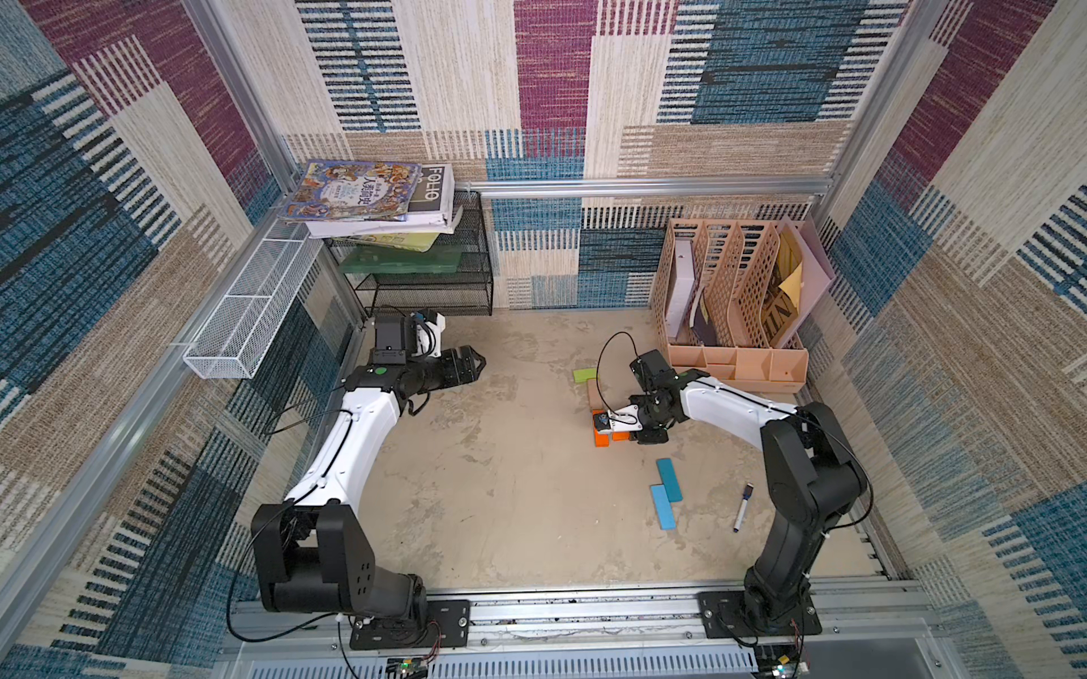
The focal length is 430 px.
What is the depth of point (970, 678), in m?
0.703
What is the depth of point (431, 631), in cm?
74.0
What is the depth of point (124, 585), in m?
0.572
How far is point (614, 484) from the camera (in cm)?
91.3
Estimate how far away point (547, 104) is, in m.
0.833
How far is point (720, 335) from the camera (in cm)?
112.7
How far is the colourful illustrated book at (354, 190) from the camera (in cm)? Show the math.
Endpoints: (292, 189), (415, 191)
Physical span: about 23.7 cm
Span in pixels = sqrt((415 - 292)^2 + (191 - 189)^2) = 123 px
Depth = focal length * physical span / span in pixels = 430 * 23.7 / 123 = 82.9 cm
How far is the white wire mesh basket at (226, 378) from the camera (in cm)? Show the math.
Endpoints: (201, 378), (251, 378)
Physical span: about 7.4 cm
Span in pixels = 251 - 201 = 50 px
Depth = focal length * physical span / span in pixels = 430 * 7.4 / 50 = 63.6 cm
